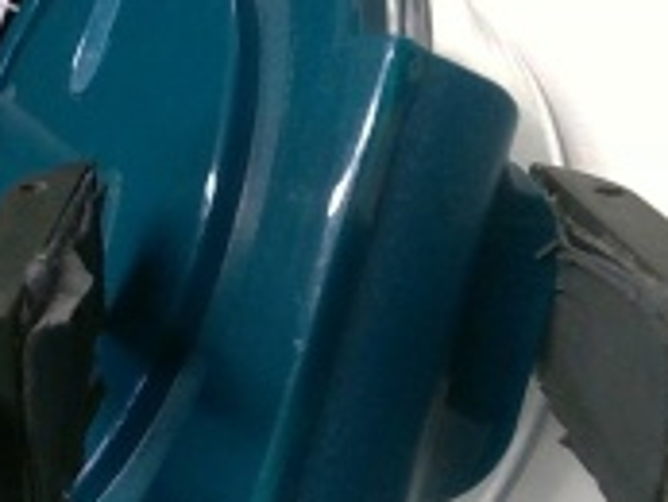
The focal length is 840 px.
So how far away from us is point (287,461) in this picture?
1) 0.034 meters 2) 0.064 meters 3) 0.018 meters 4) 0.010 meters
2) 0.064 meters
Estimate how far from the lens point (233,133) is.
1) 0.150 meters 2) 0.082 meters
2) 0.082 meters
Would you say point (434,430) lies more than 0.17 meters from where the camera is?
1) No 2) Yes
1) No
How far is point (473,179) from point (283,461)?
1) 0.027 meters 2) 0.055 meters
1) 0.027 meters
How far off is point (615,376) from whoever took this picture?
1) 0.080 meters 2) 0.159 meters 3) 0.113 meters 4) 0.223 meters
1) 0.080 meters
How far are point (615,376) and point (287,461) from each other?
1) 0.062 meters 2) 0.018 meters 3) 0.033 meters
3) 0.033 meters
Let me know the depth of point (623,384).
1) 0.052 meters 2) 0.120 meters 3) 0.079 meters 4) 0.183 meters
3) 0.079 meters
